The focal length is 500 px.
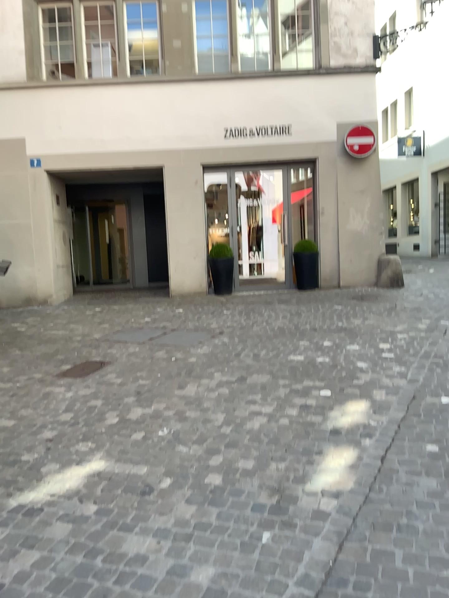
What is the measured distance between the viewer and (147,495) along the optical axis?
2553 mm

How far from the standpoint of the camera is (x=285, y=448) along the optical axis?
117 inches

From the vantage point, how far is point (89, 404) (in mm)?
3871

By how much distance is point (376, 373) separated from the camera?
4.16 meters

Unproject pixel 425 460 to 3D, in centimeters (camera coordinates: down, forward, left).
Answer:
(88, 270, -108)

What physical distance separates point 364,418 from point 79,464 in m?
1.83

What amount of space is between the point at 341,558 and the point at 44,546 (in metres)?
1.28

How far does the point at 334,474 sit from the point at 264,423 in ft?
2.55

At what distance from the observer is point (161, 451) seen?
3.03m

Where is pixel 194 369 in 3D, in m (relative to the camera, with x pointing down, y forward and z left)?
(0.66, 4.62, 0.29)

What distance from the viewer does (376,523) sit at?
221cm

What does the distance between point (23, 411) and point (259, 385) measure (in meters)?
1.85

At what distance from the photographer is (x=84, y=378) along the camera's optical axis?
451 centimetres

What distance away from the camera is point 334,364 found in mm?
4500

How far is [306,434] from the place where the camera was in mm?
3133

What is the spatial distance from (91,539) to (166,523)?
1.10ft

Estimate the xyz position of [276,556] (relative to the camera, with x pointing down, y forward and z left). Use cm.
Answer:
(106, 204, -21)
